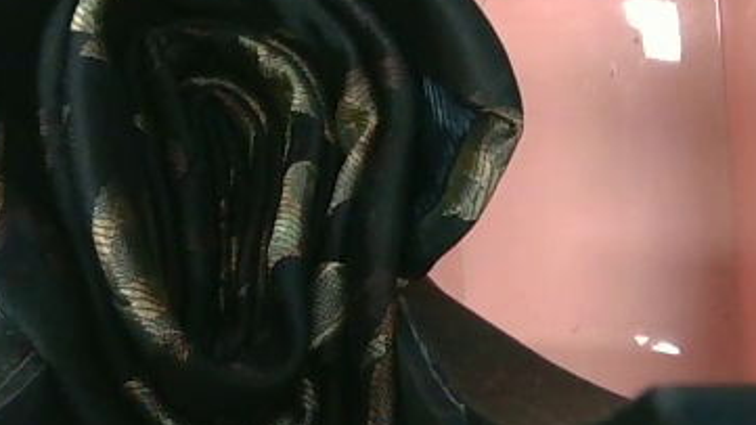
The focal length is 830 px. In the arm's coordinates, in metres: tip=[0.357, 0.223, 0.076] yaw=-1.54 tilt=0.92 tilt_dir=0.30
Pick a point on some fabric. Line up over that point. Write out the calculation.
Fabric: pixel (212, 109)
Where the gripper would land: (332, 219)
Error right in the image: about 0.008 m, ignoring height (the point only appears left of the landing spot because of the viewpoint)
Error up in the image: about 0.024 m
Image right, in the arm's axes = (cos(yaw), sin(yaw)) = (cos(-1.54), sin(-1.54)) = (0.031, -1.000)
Image up, in the arm's axes = (-sin(yaw), cos(yaw)) = (1.000, 0.031)
Move = error right * image right + error up * image up = 0.008 * (0.031, -1.000) + 0.024 * (1.000, 0.031) = (0.024, -0.007) m
New position = tip + move = (0.357, 0.223) + (0.024, -0.007) = (0.381, 0.216) m
Distance to move = sqrt(0.024^2 + (-0.007)^2) = 0.025 m
Already lined up (within 0.02 m)? 0.025 >= 0.02, so no
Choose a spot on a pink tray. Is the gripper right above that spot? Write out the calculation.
Pink tray: pixel (719, 208)
Where the gripper would land: (332, 219)
Error right in the image: about 0.087 m
Error up in the image: about 0.004 m
Image right, in the arm's axes = (cos(yaw), sin(yaw)) = (cos(-1.54), sin(-1.54)) = (0.031, -1.000)
Image up, in the arm's axes = (-sin(yaw), cos(yaw)) = (1.000, 0.031)
Move = error right * image right + error up * image up = 0.087 * (0.031, -1.000) + 0.004 * (1.000, 0.031) = (0.007, -0.087) m
New position = tip + move = (0.357, 0.223) + (0.007, -0.087) = (0.364, 0.136) m
Distance to move = sqrt(0.007^2 + (-0.087)^2) = 0.087 m
Lined up (within 0.02 m)? 0.087 >= 0.02, so no
